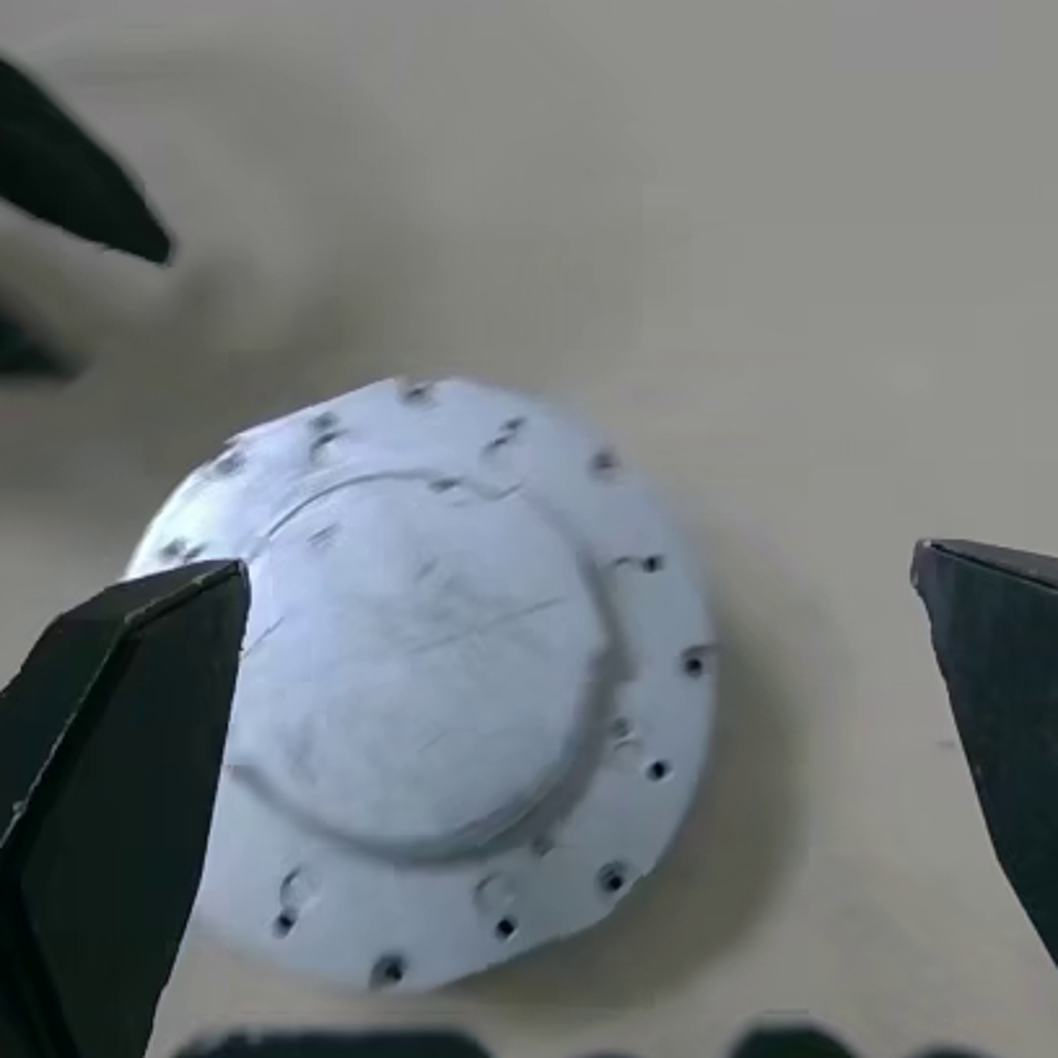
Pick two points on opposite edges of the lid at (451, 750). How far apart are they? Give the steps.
Physical size ≈ 9.2 cm
Edges: (375, 381), (496, 963)
Size in the image = √((496 − 375)² + (963 − 381)²) = 594 px
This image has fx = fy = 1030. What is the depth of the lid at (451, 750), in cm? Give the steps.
Distance = focal length × physical size / size in the image = 1030 × 9.2 / 594 = 16.0 cm
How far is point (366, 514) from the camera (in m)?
0.160
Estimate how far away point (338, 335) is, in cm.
22.2
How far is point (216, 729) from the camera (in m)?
0.092
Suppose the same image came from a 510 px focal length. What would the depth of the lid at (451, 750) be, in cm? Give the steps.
Distance = focal length × physical size / size in the image = 510 × 9.2 / 594 = 7.9 cm
